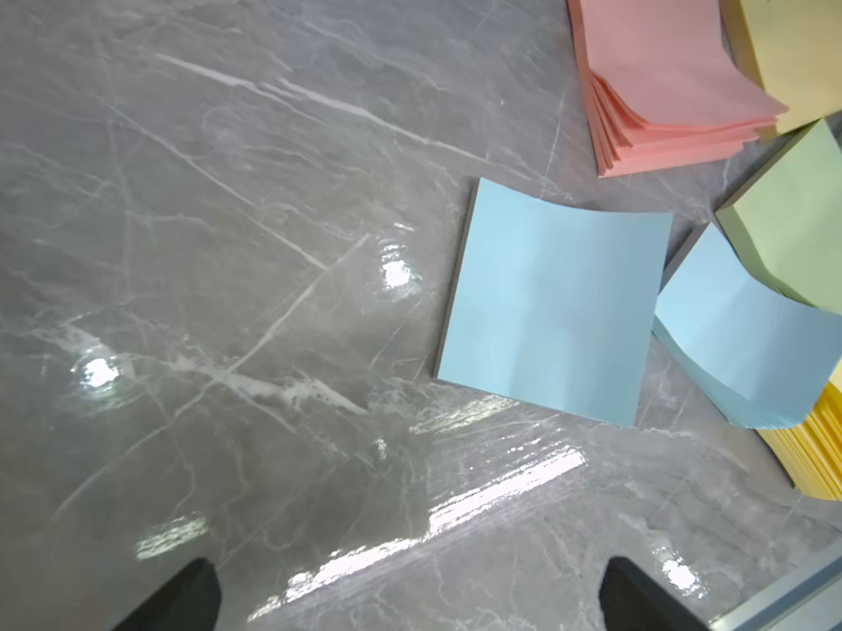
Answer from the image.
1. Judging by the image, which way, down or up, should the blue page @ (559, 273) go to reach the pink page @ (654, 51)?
up
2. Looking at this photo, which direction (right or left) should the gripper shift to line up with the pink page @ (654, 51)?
right
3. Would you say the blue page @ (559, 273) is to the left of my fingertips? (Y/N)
N
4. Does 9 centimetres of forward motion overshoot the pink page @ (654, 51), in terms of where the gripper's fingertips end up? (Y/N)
N
